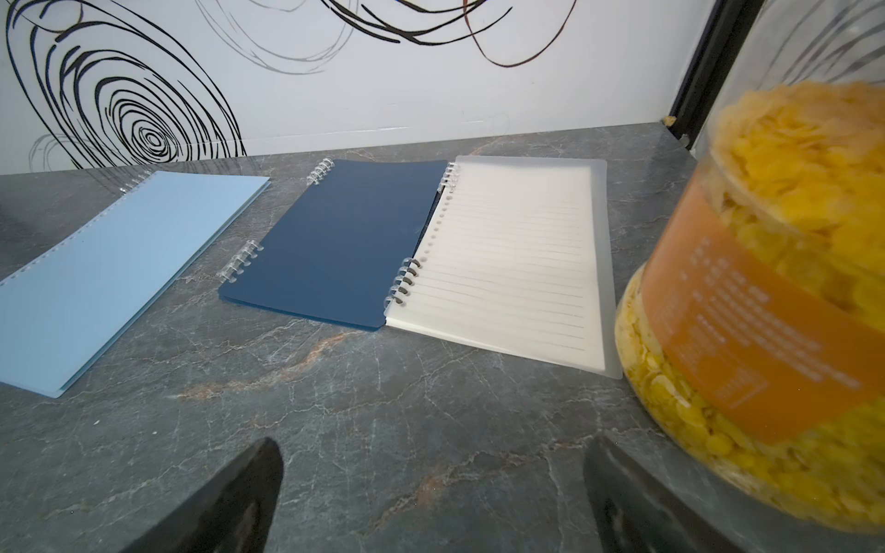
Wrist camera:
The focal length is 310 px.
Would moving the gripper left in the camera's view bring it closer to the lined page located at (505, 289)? no
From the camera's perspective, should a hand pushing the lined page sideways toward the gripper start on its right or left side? right
